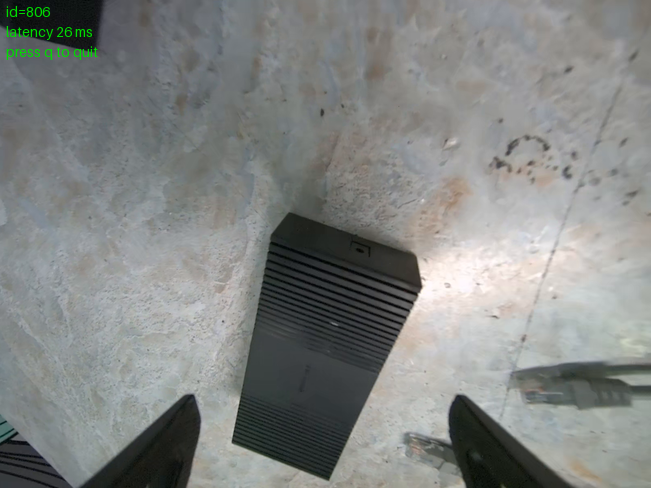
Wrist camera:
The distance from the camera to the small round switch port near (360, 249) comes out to twelve centimetres.
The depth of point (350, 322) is twelve centimetres.
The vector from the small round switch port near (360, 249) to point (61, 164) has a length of seventeen centimetres.
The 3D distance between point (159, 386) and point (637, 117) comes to thirty centimetres.
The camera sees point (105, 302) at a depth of eighteen centimetres.
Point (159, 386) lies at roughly twenty-one centimetres from the camera.
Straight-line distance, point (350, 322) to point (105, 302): seventeen centimetres.
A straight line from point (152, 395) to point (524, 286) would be twenty-six centimetres long.
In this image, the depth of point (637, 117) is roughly ten centimetres.
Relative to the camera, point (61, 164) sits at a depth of fifteen centimetres.
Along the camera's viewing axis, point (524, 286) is thirteen centimetres out.
